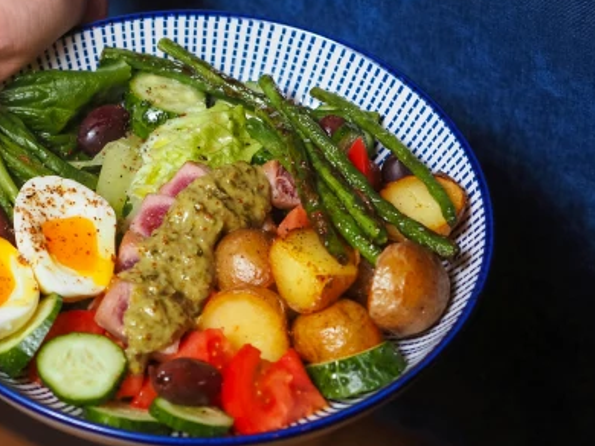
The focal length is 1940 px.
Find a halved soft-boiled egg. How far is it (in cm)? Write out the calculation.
Position in the image: (66, 235)
Edge pixels: (38, 177), (95, 295)
Apparent span = sqrt((95 - 38)^2 + (295 - 177)^2) = 131 px
Physical span ≈ 5.3 cm
Depth = focal length * physical span / apparent span = 1940 * 5.3 / 131 = 78.5 cm
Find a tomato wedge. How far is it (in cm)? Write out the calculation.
Position in the image: (267, 391)
Edge pixels: (223, 387), (324, 399)
Apparent span = sqrt((324 - 223)^2 + (399 - 387)^2) = 102 px
Physical span ≈ 3.9 cm
Depth = focal length * physical span / apparent span = 1940 * 3.9 / 102 = 74.2 cm
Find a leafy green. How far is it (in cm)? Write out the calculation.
Position in the image: (58, 93)
Edge pixels: (6, 109), (130, 74)
Apparent span = sqrt((130 - 6)^2 + (109 - 74)^2) = 129 px
Physical span ≈ 5.6 cm
Depth = focal length * physical span / apparent span = 1940 * 5.6 / 129 = 84.2 cm
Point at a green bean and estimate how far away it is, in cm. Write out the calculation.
Position in the image: (302, 174)
Edge pixels: (263, 77), (342, 263)
Apparent span = sqrt((342 - 263)^2 + (263 - 77)^2) = 202 px
Physical span ≈ 8.3 cm
Depth = focal length * physical span / apparent span = 1940 * 8.3 / 202 = 79.7 cm
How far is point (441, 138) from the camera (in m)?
0.826
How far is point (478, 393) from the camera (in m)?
1.047
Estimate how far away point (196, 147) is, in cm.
82.5
